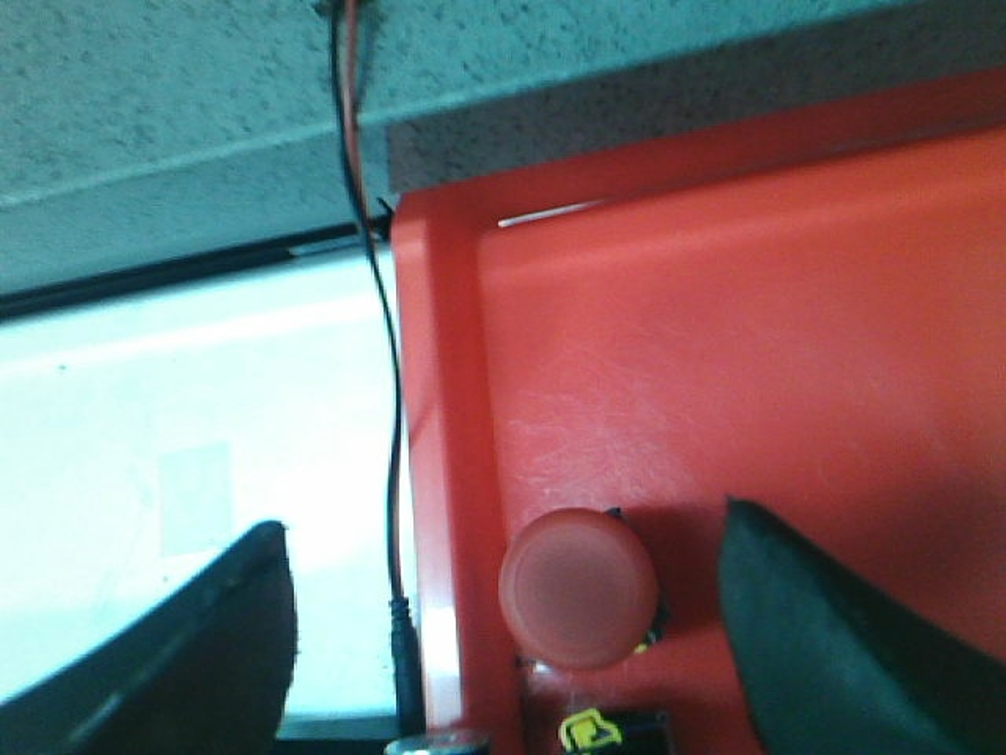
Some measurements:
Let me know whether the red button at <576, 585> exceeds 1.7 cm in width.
Yes.

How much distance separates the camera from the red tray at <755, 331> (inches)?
Around 10.4 in.

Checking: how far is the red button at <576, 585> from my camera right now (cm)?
18.7 cm from the camera.

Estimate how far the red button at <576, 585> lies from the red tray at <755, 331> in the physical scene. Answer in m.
That's roughly 0.122 m.

